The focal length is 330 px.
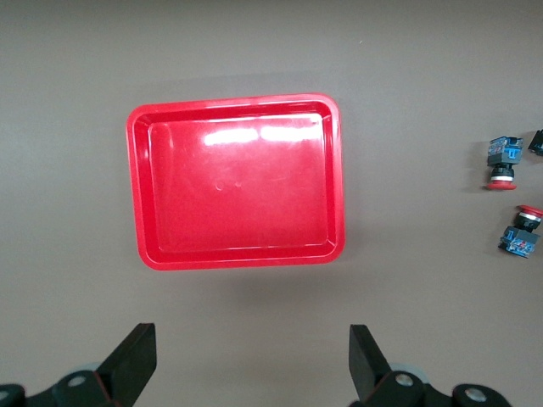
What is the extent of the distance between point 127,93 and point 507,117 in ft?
2.005

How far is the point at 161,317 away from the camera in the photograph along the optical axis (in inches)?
22.52

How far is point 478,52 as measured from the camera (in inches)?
19.98

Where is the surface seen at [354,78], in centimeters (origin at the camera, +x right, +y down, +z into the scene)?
(12.7, -20.4, 51.8)

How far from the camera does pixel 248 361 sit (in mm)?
575

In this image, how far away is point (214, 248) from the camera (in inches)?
21.82

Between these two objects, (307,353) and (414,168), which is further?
(307,353)

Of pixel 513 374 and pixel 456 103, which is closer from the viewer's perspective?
pixel 456 103

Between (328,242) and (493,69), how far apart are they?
37.4cm

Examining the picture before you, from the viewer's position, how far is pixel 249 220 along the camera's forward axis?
54.7 centimetres

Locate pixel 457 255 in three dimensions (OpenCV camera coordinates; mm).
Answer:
(304, 80, 542)

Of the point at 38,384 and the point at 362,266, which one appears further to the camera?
the point at 38,384

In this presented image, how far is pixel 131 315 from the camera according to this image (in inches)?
22.58

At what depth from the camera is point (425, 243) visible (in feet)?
1.777

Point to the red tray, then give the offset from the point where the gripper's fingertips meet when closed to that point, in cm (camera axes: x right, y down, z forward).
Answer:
(237, 181), offset (-4.9, -10.4, 37.6)

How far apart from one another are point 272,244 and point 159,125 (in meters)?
0.270

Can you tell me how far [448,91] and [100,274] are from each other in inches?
25.69

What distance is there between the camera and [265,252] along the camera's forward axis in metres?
0.543
